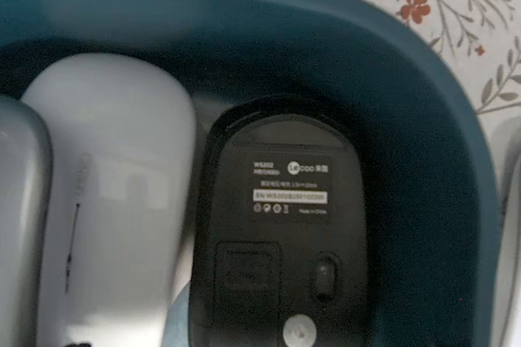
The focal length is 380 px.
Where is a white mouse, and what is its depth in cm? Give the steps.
Pixel: (117, 113)
Endpoints: (44, 237), (181, 229)
Size in the image = √((181 - 44)² + (237 - 229)²) = 137 px
Real size ≈ 3.7 cm
Distance = focal length × real size / size in the image = 380 × 3.7 / 137 = 10.3 cm
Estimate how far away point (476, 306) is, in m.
0.088
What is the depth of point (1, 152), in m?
0.098
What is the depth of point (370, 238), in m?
0.121
